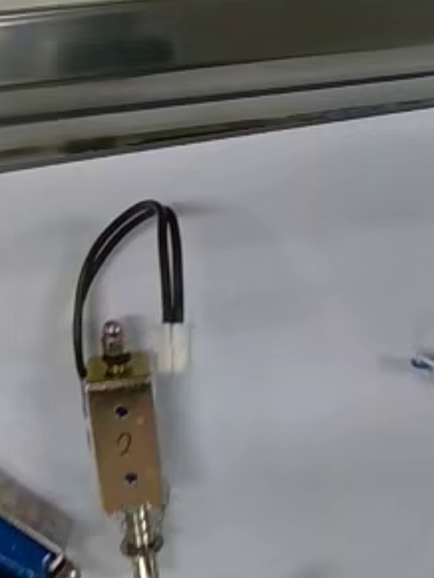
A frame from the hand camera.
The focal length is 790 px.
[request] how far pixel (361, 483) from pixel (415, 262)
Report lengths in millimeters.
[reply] approximately 55 millimeters
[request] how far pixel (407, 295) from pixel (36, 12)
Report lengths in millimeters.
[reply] approximately 99 millimeters
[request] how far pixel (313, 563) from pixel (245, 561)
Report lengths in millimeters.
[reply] approximately 17 millimeters
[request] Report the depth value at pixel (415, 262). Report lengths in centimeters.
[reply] approximately 17.5 centimeters
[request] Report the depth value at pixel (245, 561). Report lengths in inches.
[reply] approximately 7.3 inches
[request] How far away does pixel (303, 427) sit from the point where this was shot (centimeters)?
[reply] approximately 18.1 centimeters
